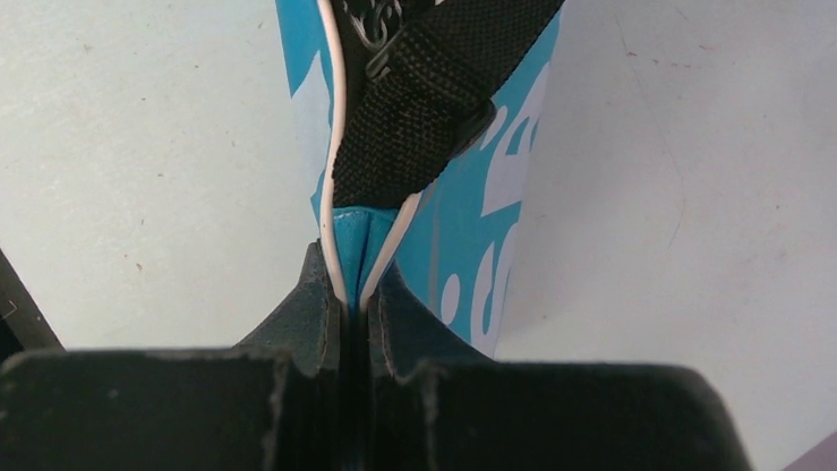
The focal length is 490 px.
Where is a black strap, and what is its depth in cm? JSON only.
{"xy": [454, 54], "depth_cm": 9.0}
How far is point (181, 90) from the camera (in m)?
0.264
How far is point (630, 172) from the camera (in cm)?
33.3
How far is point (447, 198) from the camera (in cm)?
18.1
